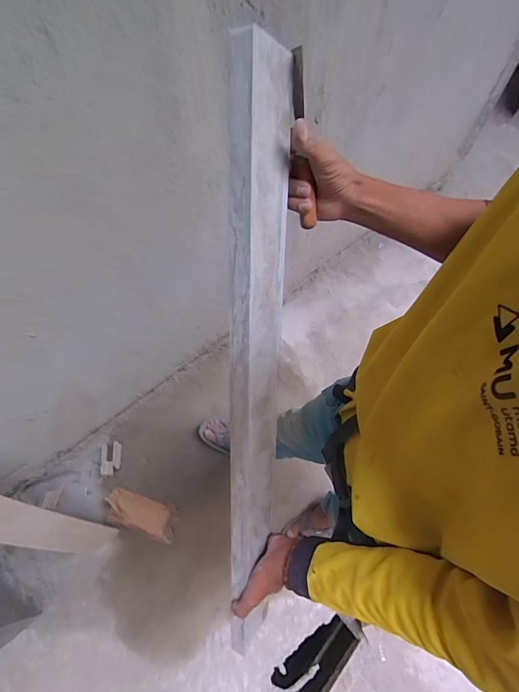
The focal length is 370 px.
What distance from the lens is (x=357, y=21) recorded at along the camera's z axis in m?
0.890

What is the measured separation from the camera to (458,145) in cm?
176.4

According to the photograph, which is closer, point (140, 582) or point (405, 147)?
point (140, 582)

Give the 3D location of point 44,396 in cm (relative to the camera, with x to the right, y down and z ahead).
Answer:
(-55.6, 13.2, 95.7)

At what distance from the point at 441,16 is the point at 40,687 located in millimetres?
2257

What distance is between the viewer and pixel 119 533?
1.207m

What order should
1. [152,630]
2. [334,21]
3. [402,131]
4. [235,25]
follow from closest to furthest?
[235,25] < [334,21] < [152,630] < [402,131]

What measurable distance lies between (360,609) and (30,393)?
33.57 inches

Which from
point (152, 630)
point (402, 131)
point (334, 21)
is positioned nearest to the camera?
point (334, 21)

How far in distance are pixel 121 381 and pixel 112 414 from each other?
0.148 m

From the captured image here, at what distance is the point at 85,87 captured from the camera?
544 mm

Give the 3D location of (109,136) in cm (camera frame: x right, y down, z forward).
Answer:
(-24.4, -34.0, 61.4)

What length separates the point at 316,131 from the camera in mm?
1042

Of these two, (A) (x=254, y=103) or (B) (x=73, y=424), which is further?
(B) (x=73, y=424)

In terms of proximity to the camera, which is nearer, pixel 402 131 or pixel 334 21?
pixel 334 21

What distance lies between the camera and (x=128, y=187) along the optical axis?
70.6 cm

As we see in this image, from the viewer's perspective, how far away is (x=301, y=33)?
815mm

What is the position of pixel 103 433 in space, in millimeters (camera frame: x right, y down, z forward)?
(-562, 317, 1331)

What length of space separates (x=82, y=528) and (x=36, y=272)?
758 mm

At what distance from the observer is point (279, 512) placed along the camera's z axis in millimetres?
1263

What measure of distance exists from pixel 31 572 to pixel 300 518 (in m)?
0.840

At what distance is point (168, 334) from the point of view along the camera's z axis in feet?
3.830

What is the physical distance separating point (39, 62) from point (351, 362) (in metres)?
1.345
